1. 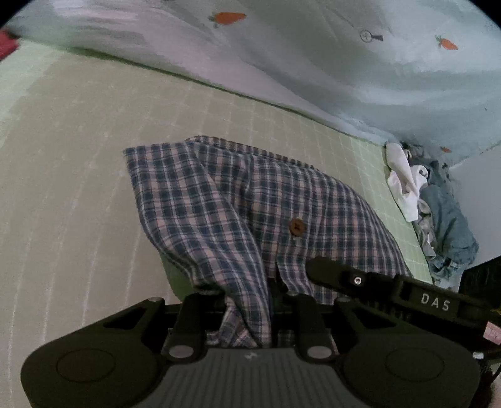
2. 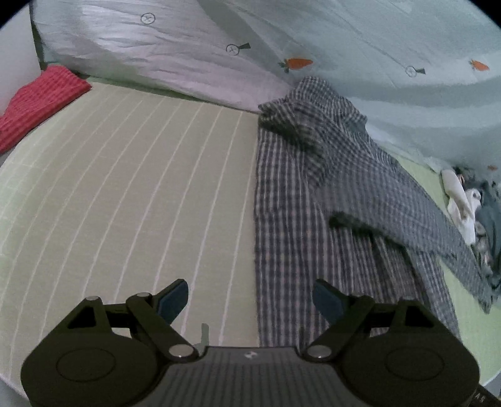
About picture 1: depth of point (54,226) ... 17.3 centimetres.
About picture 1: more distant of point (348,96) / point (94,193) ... Point (348,96).
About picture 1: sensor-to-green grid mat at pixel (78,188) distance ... 19.8 centimetres.
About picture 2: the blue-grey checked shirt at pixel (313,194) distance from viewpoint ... 30.2 centimetres.
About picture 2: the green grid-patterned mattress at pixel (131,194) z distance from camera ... 26.4 centimetres.
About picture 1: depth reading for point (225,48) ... 35.0 centimetres.
